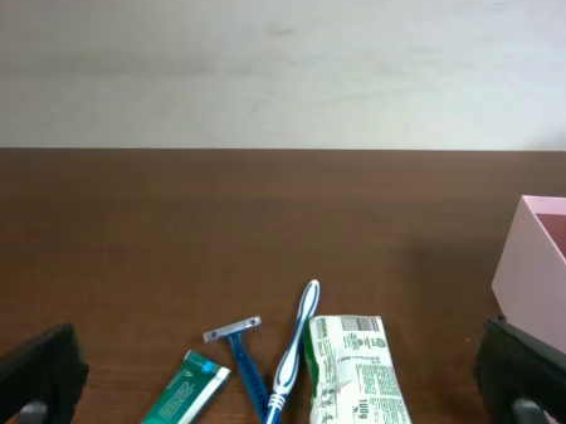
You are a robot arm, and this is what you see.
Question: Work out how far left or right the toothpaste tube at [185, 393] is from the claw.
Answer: 0.063 m to the left

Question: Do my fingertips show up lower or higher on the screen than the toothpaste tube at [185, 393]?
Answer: higher

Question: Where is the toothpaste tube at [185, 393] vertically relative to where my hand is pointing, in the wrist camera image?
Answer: 0.156 m down

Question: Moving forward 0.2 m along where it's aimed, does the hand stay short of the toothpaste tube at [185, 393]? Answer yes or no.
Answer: no

